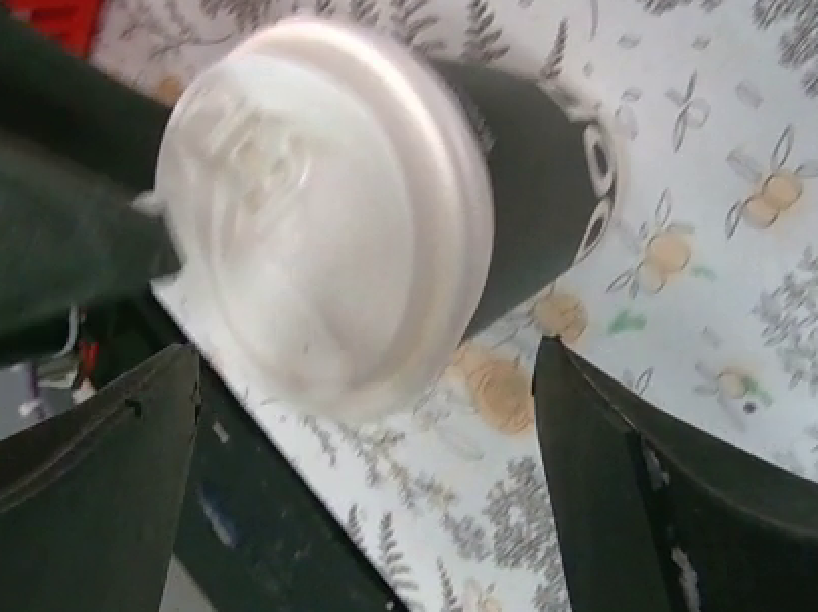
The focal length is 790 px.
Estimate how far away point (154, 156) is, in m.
0.236
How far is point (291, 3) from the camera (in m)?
0.318
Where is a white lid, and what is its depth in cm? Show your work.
Location: (325, 198)
Endpoints: (275, 26), (388, 410)
Size in the image = √((388 − 275)² + (410 − 26)²) = 400 px
True size ≈ 8.5 cm
Depth = focal length × true size / size in the image = 790 × 8.5 / 400 = 16.8 cm
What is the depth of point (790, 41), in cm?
20.6
